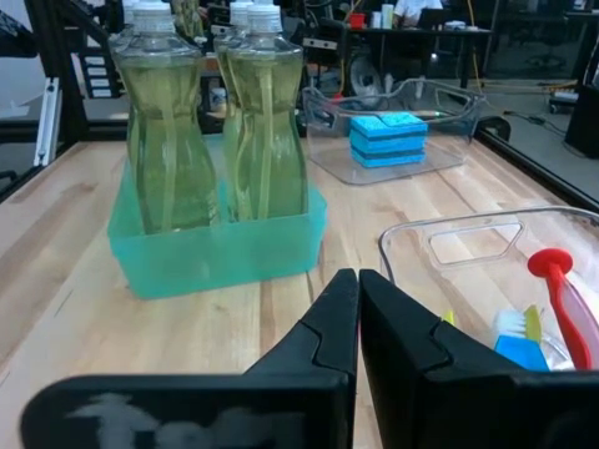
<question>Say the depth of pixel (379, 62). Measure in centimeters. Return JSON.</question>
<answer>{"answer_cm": 323}</answer>
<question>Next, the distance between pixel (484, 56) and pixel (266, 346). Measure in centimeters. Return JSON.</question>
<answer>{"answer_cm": 426}</answer>
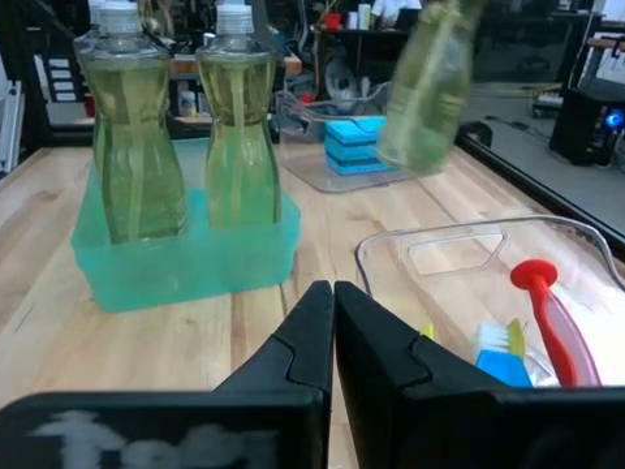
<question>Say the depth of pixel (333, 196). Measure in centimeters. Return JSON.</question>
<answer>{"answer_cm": 56}</answer>
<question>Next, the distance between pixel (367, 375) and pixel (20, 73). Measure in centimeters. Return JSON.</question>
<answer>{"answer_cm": 78}</answer>
